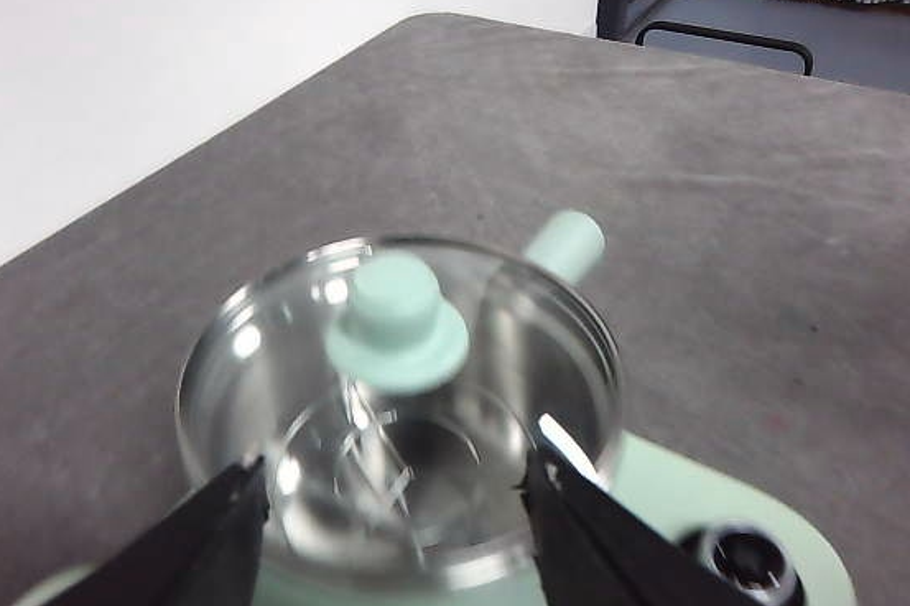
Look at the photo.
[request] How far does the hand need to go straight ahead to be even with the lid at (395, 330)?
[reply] 0.117m
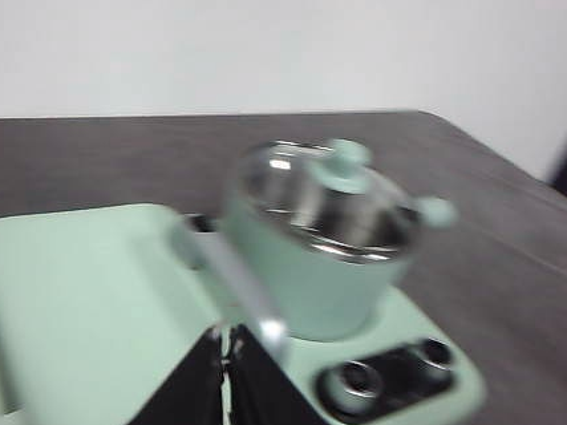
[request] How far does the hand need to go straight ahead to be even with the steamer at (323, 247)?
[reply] 0.279m
